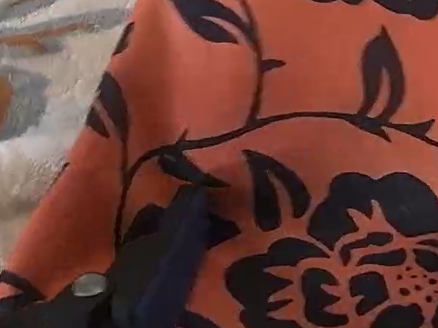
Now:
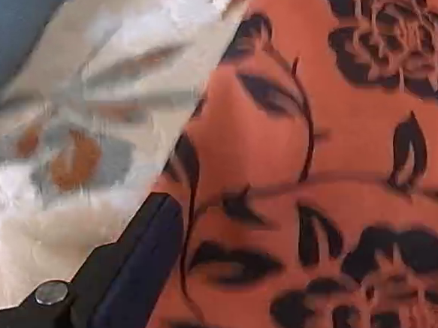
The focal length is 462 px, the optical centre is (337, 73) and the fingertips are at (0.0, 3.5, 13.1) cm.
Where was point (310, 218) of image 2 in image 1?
[266, 168]
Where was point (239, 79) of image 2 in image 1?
out of view
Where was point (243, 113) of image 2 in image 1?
[177, 41]
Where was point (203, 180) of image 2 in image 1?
[134, 130]
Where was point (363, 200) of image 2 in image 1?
[330, 141]
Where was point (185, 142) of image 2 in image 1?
[111, 83]
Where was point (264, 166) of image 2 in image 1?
[204, 105]
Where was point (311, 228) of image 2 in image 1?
[268, 180]
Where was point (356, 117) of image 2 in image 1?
[315, 37]
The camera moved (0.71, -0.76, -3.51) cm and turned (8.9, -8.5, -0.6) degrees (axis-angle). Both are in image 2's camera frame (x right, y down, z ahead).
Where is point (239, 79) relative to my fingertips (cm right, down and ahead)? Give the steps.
In image 1: out of view, so can't triangulate
Depth by eye ≈ 17.3 cm
Right of the camera = (x − centre x) × depth ÷ focal length = (239 − 337) × 17.3 ÷ 462 = -3.7 cm
Down from the camera = (y − centre y) × depth ÷ focal length = (79 − 73) × 17.3 ÷ 462 = 0.2 cm
From the fingertips = (right, down, depth) − fingertips = (-3.7, 0.2, 17.3) − (0.0, 3.5, 13.1) = (-3.7, -3.3, 4.2) cm
If I closed now, would that point be between the fingertips? no
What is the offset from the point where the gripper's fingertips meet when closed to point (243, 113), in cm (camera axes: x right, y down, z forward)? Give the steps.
In image 1: (177, 41)
Lens distortion: too large to triangulate
Depth by eye ≈ 16.6 cm
Right of the camera = (x − centre x) × depth ÷ focal length = (243 − 337) × 16.6 ÷ 462 = -3.4 cm
Down from the camera = (y − centre y) × depth ÷ focal length = (113 − 73) × 16.6 ÷ 462 = 1.4 cm
From the fingertips = (right, down, depth) − fingertips = (-3.4, 1.4, 16.6) − (0.0, 3.5, 13.1) = (-3.4, -2.1, 3.5) cm
If I closed now, would that point be between the fingertips? no
